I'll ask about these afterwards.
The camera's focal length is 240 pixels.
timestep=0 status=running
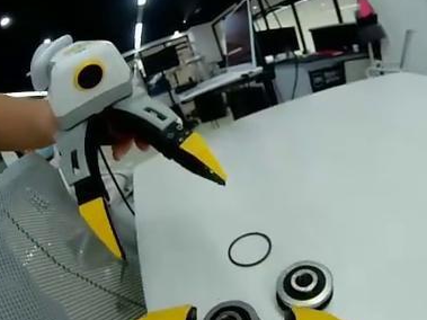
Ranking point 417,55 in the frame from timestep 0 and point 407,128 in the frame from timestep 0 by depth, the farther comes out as point 417,55 in the frame from timestep 0.
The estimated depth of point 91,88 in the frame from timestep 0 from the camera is 0.181 metres.
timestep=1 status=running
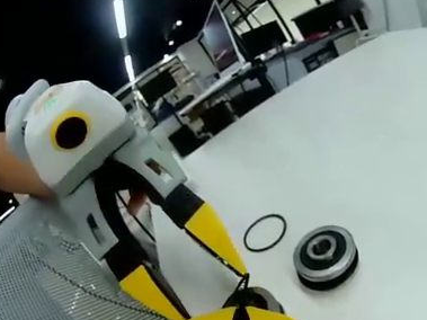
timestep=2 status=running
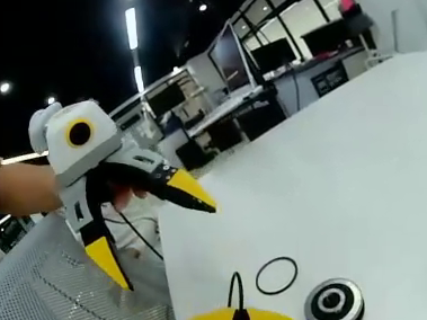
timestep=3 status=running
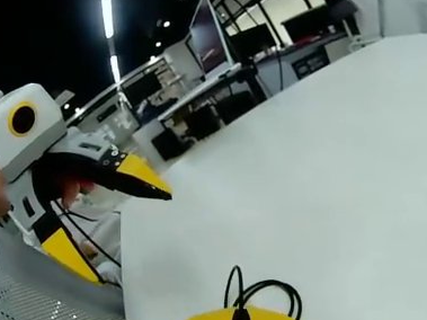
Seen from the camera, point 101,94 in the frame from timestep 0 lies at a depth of 0.189 metres.
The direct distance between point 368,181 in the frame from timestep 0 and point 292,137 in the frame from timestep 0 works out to 0.198 metres.
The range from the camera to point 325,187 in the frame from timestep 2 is 0.277 metres.
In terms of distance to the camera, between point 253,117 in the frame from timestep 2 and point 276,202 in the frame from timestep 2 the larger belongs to point 253,117 in the frame from timestep 2.
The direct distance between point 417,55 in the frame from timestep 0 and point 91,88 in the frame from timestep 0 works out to 1.875 metres.
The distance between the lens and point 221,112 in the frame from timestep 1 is 3.293 metres.
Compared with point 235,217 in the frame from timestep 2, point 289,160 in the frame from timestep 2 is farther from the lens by 0.069 metres.
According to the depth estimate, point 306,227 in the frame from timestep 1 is 0.180 metres from the camera.
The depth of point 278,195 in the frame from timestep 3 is 0.223 metres.
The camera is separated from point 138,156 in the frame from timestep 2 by 0.232 metres.
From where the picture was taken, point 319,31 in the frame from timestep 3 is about 2.327 metres away.
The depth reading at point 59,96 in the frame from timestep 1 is 0.135 metres.
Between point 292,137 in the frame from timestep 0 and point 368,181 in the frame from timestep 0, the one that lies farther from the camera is point 292,137 in the frame from timestep 0.
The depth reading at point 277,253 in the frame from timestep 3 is 0.161 metres.
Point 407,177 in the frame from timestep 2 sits 0.200 metres from the camera.
